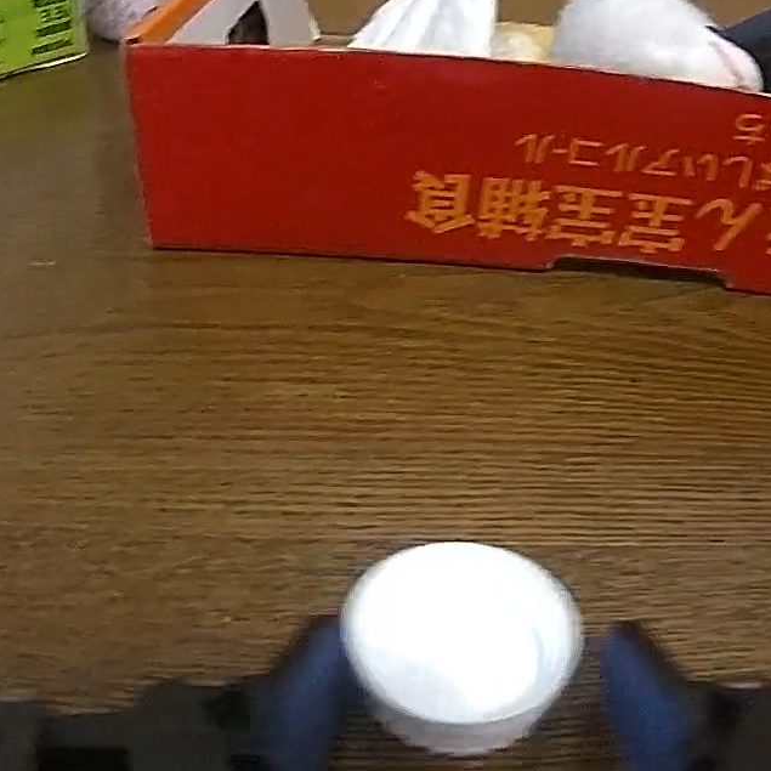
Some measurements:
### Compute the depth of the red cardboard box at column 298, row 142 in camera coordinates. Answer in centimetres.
I'd say 25.3 centimetres.

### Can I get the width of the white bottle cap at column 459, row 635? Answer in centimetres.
roughly 3.8 centimetres

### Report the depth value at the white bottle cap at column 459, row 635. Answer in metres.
Roughly 0.145 metres.

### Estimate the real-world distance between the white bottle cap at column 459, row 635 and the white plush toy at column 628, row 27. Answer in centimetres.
About 17.9 centimetres.

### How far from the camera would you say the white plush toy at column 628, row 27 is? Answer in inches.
Around 9.4 inches.

